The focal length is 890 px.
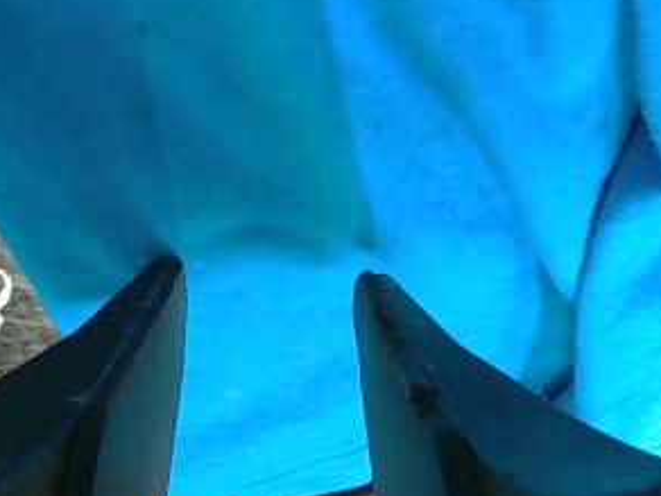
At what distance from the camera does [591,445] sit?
80mm

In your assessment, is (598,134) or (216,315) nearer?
(598,134)

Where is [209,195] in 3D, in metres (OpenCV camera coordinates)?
(-0.018, -0.008, 0.132)

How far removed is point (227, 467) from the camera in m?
0.218

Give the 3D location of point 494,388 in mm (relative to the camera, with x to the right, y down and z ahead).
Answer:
(17, 15, 96)

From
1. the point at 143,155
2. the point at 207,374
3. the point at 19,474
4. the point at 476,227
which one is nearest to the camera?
the point at 19,474

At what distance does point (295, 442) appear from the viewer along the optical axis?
0.217m

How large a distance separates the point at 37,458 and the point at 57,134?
0.188ft

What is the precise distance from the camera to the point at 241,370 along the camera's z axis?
0.591 ft

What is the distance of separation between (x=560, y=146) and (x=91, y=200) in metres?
0.072

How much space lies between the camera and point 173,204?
13.2 centimetres

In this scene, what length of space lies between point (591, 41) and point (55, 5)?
7.3 cm

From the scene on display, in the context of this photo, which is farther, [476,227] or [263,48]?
[476,227]

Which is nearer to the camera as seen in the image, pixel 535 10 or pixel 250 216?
pixel 535 10

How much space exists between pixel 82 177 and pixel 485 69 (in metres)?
0.058

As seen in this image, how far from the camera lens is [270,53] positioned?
0.111 m

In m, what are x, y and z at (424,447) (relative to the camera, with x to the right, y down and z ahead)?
(0.009, 0.019, 0.088)

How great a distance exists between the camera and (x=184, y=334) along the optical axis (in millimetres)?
147

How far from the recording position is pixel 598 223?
0.158 m

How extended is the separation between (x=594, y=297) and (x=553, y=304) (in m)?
0.013

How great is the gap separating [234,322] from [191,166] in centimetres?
4.6

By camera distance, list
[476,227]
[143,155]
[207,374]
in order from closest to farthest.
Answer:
[143,155], [476,227], [207,374]

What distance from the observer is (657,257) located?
0.169 m
